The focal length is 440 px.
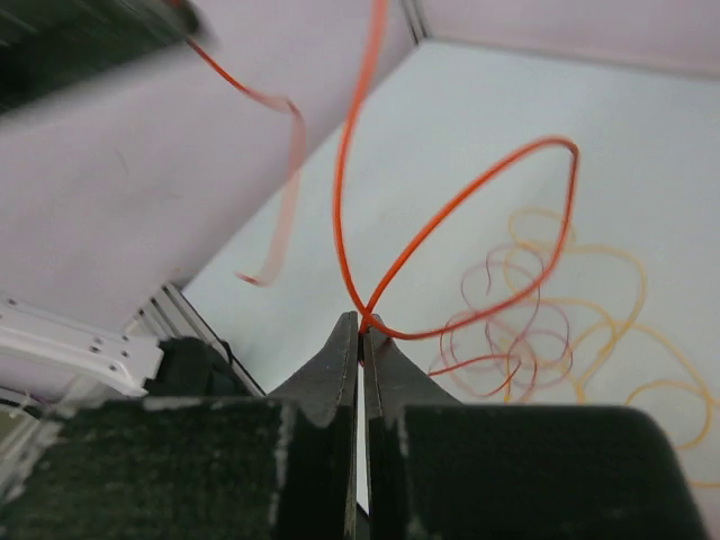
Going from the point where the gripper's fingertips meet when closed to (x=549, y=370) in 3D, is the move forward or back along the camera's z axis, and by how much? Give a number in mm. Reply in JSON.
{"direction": "forward", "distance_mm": 322}

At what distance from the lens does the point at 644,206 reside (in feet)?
1.719

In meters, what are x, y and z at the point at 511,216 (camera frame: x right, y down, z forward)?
(0.197, -0.076, 0.593)

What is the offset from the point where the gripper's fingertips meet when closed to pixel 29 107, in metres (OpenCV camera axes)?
(-0.115, -0.074, 0.001)

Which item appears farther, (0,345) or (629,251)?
(629,251)

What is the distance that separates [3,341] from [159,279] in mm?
394

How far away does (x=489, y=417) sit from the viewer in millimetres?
34

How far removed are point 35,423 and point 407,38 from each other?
3.354ft

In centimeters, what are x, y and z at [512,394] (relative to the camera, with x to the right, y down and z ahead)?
(16.0, 13.1, 47.5)

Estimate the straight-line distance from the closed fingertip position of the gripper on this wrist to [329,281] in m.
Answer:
0.518

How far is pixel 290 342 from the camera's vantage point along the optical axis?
63.4cm

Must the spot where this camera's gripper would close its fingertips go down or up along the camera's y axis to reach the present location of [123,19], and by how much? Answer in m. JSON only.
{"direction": "up", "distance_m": 0.095}

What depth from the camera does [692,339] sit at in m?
0.432

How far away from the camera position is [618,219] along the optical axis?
0.528m

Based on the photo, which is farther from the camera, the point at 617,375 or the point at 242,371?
the point at 242,371

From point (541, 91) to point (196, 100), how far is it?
55.5cm

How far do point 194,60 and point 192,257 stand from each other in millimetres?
342

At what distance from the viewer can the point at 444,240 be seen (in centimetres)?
61.7

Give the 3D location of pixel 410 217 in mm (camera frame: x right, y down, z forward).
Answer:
(68, -84, 664)

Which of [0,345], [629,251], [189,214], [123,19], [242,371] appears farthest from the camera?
[189,214]

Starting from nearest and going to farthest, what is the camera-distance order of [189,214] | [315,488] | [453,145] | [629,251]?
[315,488] → [629,251] → [453,145] → [189,214]

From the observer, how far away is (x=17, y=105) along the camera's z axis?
15.0 centimetres

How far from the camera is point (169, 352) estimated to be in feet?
1.684

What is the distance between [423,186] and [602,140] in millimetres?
255

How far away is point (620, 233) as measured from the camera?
20.40 inches
